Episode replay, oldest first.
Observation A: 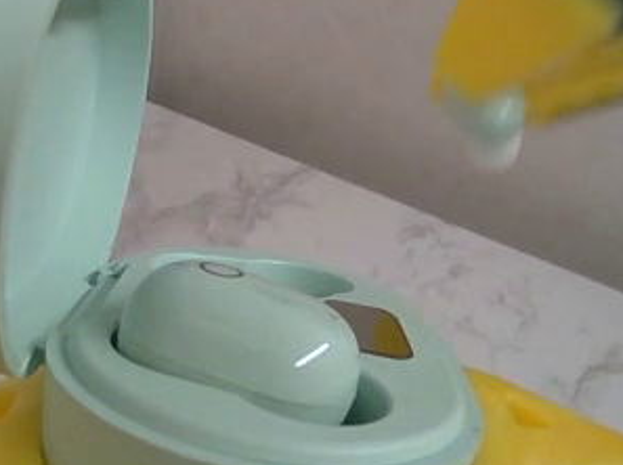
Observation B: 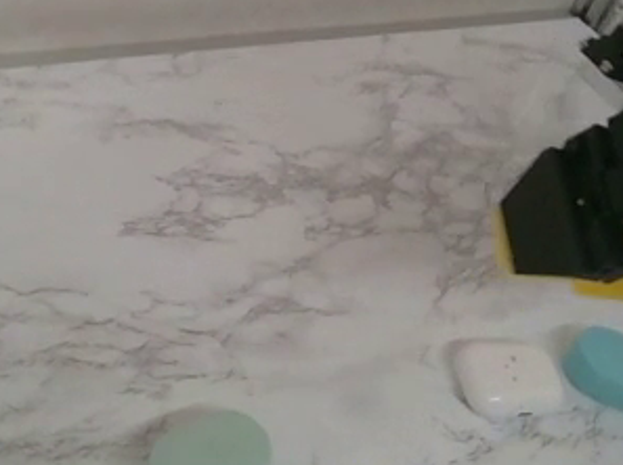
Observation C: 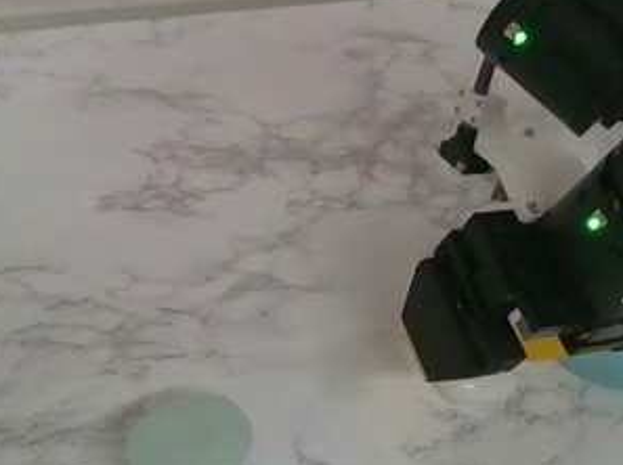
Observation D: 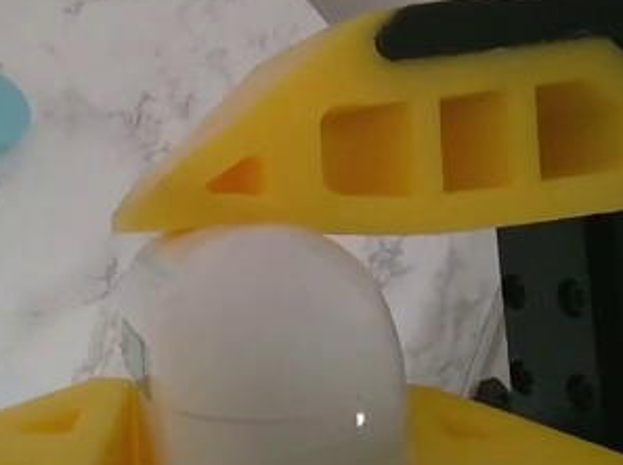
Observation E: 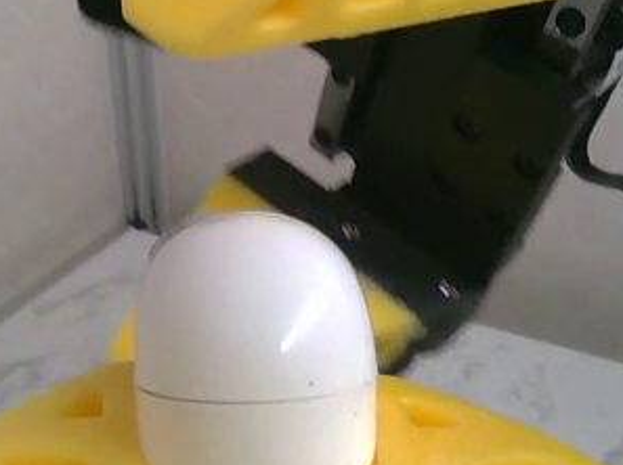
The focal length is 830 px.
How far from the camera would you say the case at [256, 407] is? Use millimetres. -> 60 mm
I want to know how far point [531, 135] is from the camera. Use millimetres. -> 164 mm
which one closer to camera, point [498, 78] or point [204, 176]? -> point [498, 78]
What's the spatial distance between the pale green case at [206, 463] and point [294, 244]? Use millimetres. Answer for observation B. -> 176 mm
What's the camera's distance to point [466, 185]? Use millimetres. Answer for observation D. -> 96 mm
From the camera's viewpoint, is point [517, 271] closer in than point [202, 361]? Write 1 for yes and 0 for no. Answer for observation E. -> 0
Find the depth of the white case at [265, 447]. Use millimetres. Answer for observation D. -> 64 mm
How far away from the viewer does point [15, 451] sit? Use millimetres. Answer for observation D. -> 69 mm
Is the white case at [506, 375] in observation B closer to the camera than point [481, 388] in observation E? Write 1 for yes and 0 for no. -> 1
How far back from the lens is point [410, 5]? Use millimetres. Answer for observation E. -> 110 mm
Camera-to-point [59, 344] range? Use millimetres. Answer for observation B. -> 424 mm
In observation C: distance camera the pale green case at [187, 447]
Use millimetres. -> 375 mm
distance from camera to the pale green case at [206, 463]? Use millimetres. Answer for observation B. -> 383 mm
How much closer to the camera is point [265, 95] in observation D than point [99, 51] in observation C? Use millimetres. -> 475 mm
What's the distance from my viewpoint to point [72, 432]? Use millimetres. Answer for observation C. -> 380 mm
